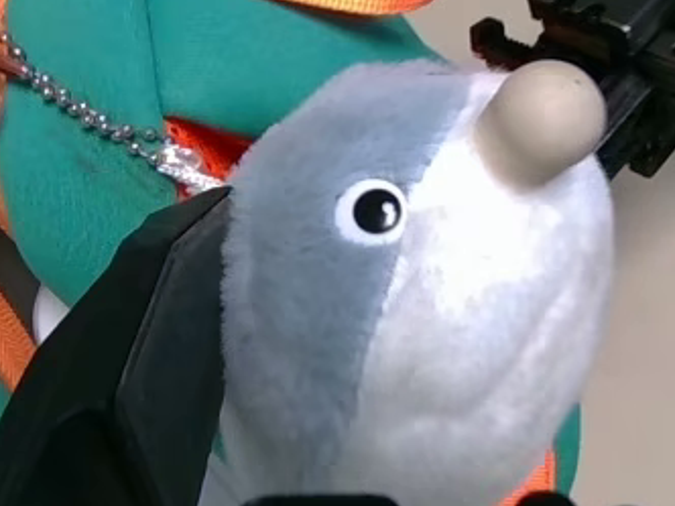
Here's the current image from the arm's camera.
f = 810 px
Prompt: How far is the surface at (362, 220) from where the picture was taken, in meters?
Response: 0.103 m.

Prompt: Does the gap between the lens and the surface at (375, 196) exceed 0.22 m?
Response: No.

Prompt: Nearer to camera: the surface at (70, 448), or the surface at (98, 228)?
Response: The surface at (70, 448).

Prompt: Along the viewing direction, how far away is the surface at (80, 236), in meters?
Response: 0.133 m.

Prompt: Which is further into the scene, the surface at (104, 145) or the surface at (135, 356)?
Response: The surface at (104, 145).

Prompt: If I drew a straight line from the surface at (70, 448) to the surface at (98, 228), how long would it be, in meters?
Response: 0.060 m.

